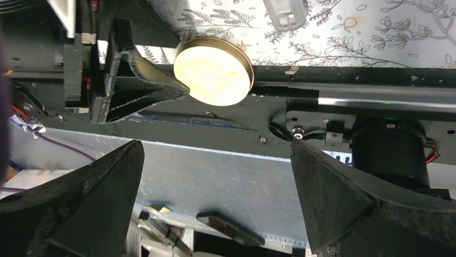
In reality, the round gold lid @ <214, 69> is 0.081 m wide.
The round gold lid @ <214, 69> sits 0.286 m from the camera.
